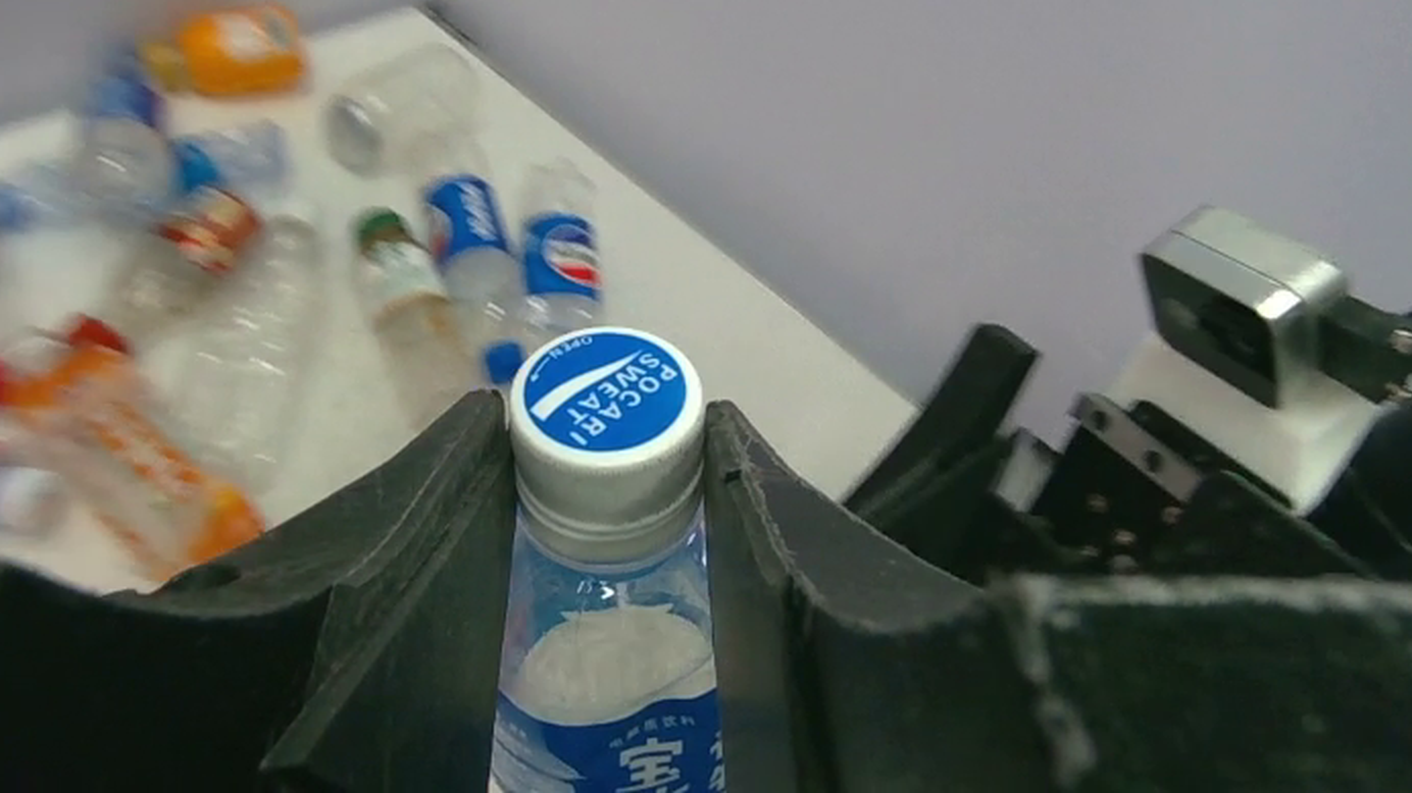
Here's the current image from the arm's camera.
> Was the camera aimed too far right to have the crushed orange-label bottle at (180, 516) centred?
yes
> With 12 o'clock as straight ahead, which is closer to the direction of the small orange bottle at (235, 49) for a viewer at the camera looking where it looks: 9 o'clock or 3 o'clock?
9 o'clock
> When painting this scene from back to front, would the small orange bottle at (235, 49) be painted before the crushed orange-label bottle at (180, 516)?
yes
